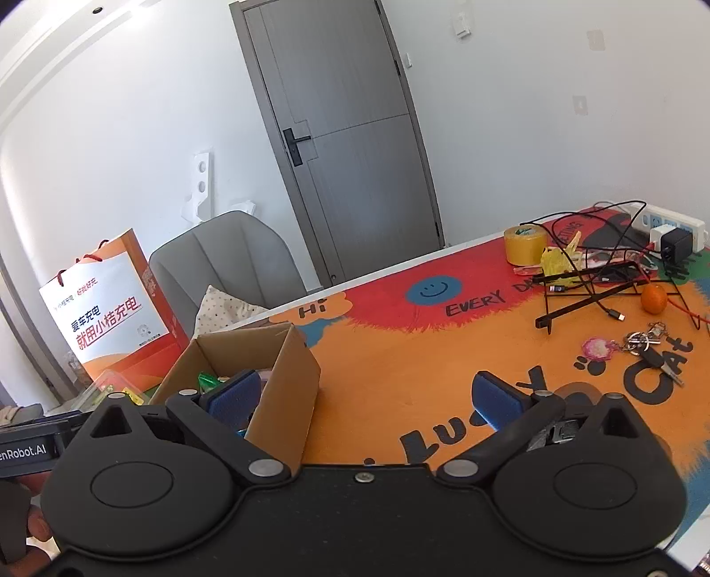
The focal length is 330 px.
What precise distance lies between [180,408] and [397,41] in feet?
7.036

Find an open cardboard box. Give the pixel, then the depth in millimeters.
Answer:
(289, 377), 327 millimeters

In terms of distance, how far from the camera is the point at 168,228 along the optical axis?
1813 millimetres

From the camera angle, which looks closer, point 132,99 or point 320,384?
point 320,384

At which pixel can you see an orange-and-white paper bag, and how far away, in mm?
[111,311], 441 mm

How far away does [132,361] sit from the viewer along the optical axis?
1.582ft

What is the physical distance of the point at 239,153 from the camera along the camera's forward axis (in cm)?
173.9

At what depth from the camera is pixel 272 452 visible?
25.7 cm

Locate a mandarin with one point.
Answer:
[653, 298]

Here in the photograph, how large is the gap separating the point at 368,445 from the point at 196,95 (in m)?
2.052

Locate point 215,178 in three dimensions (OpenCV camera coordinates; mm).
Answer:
(-894, -690, 1767)

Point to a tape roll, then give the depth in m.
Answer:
(524, 244), 0.512 m

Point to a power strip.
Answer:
(670, 222)

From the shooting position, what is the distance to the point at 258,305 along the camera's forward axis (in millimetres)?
1061

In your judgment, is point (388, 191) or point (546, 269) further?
point (388, 191)

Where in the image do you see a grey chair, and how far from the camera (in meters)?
(222, 262), 1.013 meters

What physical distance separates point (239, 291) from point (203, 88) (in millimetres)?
1403

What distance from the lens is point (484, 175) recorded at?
1343mm

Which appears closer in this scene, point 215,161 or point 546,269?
point 546,269

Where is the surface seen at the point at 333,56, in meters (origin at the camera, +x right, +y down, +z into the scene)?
(-0.188, -1.397, 1.592)

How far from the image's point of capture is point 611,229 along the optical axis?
0.552m

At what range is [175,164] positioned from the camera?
1665mm

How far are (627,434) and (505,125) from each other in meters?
1.249
